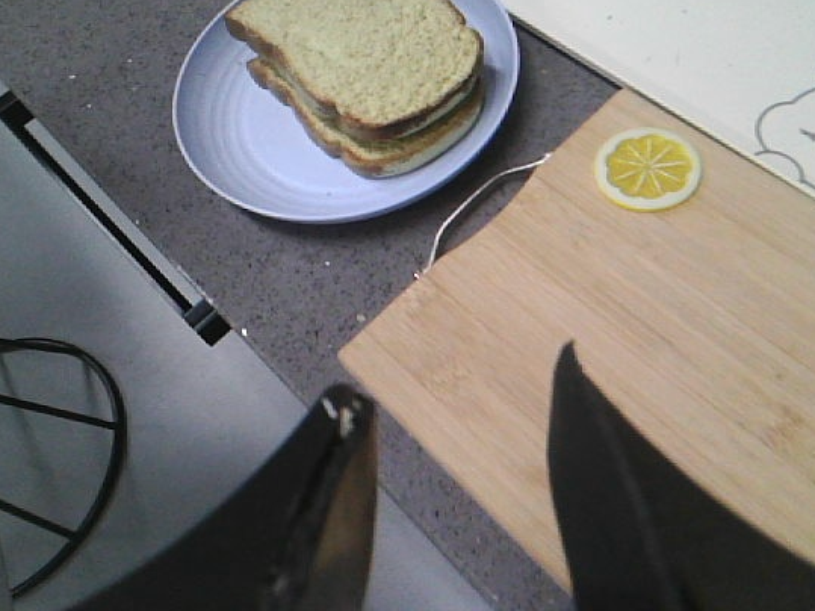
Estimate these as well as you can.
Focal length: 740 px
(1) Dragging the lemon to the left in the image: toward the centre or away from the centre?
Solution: toward the centre
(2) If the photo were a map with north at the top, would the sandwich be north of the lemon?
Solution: yes
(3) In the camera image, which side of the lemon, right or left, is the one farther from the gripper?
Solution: right
